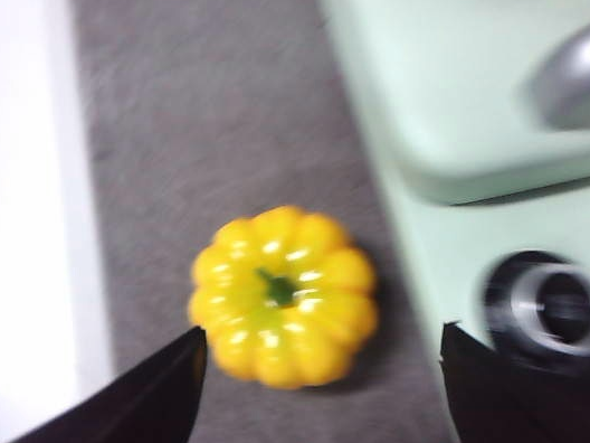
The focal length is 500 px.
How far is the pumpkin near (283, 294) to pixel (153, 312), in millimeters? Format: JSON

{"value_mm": 81}

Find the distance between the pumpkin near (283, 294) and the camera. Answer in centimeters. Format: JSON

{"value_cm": 21.4}

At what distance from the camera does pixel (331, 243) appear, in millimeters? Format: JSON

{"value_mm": 221}

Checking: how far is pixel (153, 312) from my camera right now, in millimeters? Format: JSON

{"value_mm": 258}

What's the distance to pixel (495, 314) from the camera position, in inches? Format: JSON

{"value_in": 7.5}

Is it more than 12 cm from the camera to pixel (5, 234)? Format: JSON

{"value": true}

